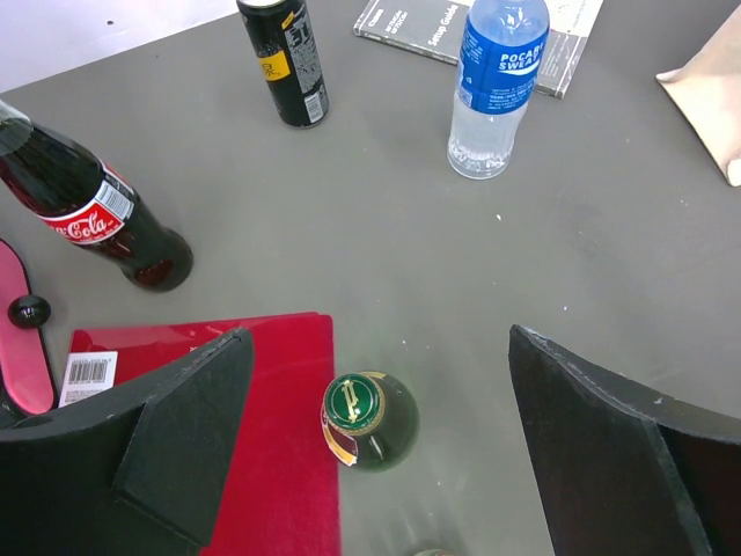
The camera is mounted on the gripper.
**Question:** Tell me the sideways distance I'd have to cover to line up with the green bottle at [368, 410]. Reply in plain English.
**Answer:** That's 4 millimetres to the left.

**Question:** How far apart sideways are the gripper tips and the cola bottle at [54, 176], and in what direction? Reply in plain English.
**Answer:** From here, 204 millimetres to the left.

**Question:** Let me know the depth of the green bottle at [368, 410]. Reply in plain English.
**Answer:** 203 millimetres from the camera.

**Question:** How far do I need to slide sideways to line up with the red folder at [279, 510]? Reply in plain English.
**Answer:** Maybe 77 millimetres to the left.

**Question:** I'd like the distance from the camera to the cola bottle at [54, 176]. Reply in plain English.
**Answer:** Roughly 280 millimetres.

**Question:** What distance separates the red folder at [279, 510] from the camera? Reply in plain English.
**Answer:** Its depth is about 353 millimetres.

